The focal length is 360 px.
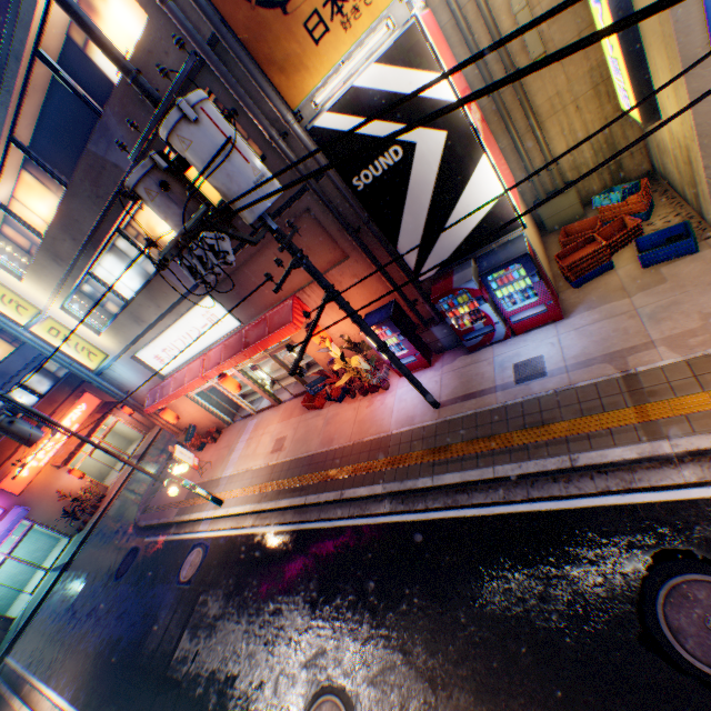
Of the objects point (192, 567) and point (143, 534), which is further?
point (143, 534)

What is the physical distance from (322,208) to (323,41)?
3077 mm

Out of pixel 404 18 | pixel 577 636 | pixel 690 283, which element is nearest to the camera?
pixel 577 636

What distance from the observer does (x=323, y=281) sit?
7.12 metres

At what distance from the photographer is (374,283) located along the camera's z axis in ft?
32.3

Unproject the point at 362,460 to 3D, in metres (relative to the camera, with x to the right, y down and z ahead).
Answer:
(0.20, 2.86, 9.67)

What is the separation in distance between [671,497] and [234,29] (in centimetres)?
1051

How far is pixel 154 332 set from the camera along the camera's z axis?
13.5 meters

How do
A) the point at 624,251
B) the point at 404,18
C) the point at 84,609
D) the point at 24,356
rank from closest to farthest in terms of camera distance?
the point at 404,18 → the point at 624,251 → the point at 84,609 → the point at 24,356

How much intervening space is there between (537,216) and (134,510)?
75.6ft

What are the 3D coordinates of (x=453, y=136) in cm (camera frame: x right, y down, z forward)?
(189, -422, 684)

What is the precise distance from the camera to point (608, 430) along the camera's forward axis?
241 inches

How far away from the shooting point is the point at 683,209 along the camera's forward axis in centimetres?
819

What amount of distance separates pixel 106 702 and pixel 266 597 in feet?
21.4

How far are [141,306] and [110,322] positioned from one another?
2529 millimetres

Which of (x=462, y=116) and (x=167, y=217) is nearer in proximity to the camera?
(x=167, y=217)

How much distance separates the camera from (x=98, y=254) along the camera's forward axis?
37.9 feet

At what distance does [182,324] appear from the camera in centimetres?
1321

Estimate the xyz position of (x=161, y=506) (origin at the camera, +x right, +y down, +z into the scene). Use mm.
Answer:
(-9049, 7026, 16594)

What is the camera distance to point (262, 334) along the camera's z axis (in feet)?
37.1

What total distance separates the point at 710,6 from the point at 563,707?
9.47 m

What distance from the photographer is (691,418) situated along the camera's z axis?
5.46 meters

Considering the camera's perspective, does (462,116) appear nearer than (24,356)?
Yes
